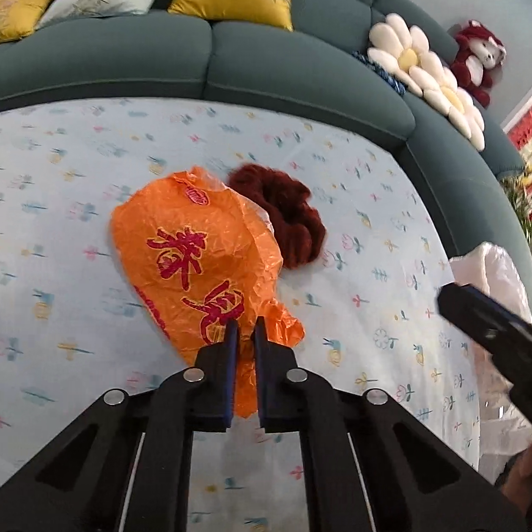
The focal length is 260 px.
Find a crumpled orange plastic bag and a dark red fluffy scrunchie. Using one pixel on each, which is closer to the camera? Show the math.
Crumpled orange plastic bag: pixel (194, 253), depth ~ 13.5 cm
Dark red fluffy scrunchie: pixel (283, 215), depth ~ 18.3 cm
Compare the depths: 13.5 < 18.3
Answer: crumpled orange plastic bag
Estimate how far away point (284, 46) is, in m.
0.56
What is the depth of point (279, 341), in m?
0.13
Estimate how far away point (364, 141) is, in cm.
31.7
